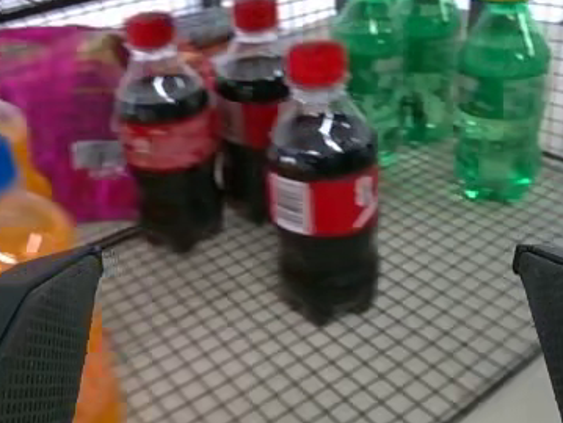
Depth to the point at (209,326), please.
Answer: Depth: 35.9cm.
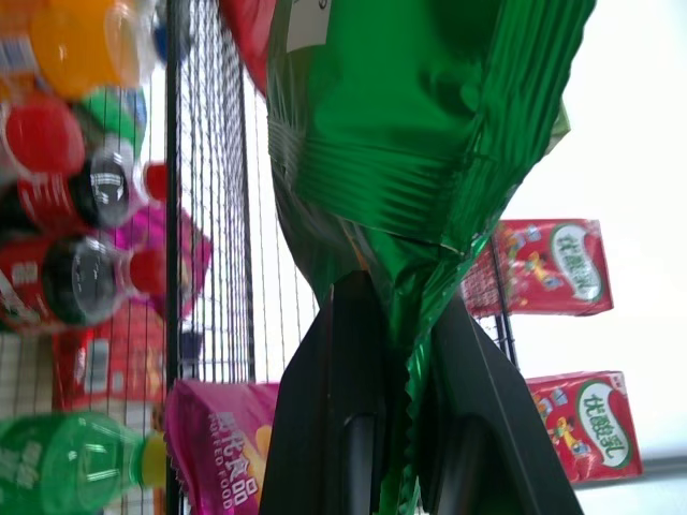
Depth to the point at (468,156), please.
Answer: Depth: 6.2cm.
